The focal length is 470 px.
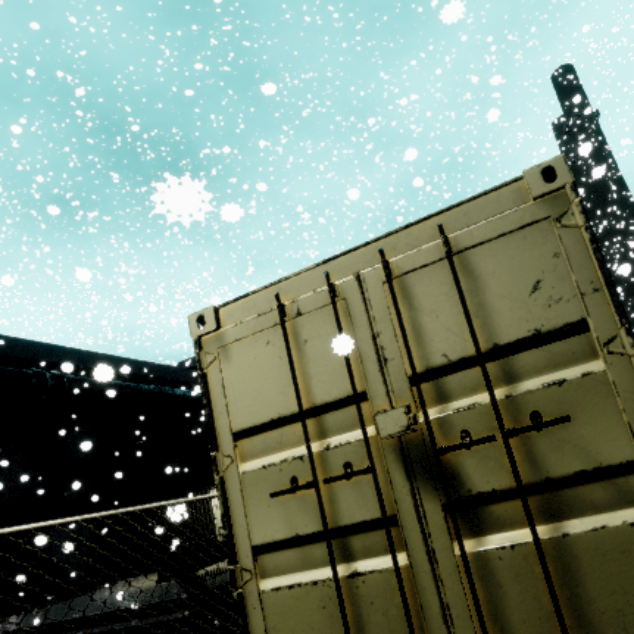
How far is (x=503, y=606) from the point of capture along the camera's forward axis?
209cm

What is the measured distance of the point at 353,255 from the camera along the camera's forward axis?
116 inches

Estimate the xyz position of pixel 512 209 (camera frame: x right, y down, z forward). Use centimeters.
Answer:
(107, -58, 253)

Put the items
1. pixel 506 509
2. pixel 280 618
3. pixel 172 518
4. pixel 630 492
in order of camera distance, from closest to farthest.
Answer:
pixel 630 492 → pixel 506 509 → pixel 280 618 → pixel 172 518

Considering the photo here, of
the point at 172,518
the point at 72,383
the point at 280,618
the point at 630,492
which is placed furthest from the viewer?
the point at 72,383

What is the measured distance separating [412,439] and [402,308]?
75cm

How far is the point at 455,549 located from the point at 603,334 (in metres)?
1.33

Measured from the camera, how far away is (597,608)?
1.91 metres

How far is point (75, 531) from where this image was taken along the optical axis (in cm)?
1790

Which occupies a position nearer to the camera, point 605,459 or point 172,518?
point 605,459

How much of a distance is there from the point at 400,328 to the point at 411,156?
3223 millimetres

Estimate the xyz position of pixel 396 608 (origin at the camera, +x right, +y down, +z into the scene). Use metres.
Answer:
(0.42, 1.56, 2.33)

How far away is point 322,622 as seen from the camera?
8.21ft

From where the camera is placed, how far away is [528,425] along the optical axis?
86.5 inches

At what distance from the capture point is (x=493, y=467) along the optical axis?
7.45ft

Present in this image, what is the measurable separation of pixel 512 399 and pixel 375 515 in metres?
0.99

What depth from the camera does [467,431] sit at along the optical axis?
2369 mm

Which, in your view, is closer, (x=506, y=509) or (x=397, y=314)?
(x=506, y=509)

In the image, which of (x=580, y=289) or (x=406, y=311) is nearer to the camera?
(x=580, y=289)

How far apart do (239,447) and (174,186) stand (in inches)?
80.0

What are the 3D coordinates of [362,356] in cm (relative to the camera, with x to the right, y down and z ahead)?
(28, 24, 275)

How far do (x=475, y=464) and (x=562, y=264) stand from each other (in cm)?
113

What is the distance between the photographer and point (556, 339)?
7.53 ft
